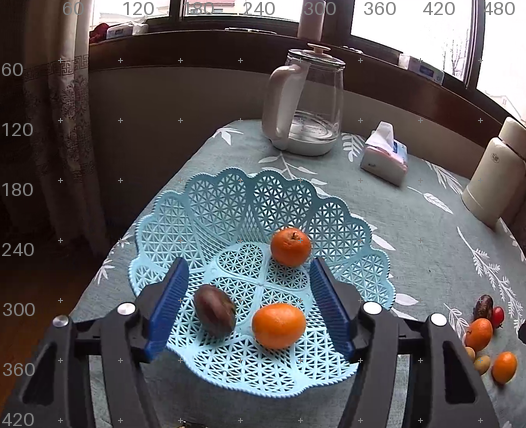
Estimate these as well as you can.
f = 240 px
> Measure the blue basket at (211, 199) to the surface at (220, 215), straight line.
2.0 cm
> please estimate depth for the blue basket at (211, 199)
24.0 cm
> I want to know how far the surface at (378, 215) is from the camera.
32.7 cm
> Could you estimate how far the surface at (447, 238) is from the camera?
31.1 cm
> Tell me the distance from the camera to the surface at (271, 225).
26.4 cm
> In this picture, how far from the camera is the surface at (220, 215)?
24.6 cm
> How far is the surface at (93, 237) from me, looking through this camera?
86.3 cm
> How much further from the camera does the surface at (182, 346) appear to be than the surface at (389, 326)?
5.9 cm
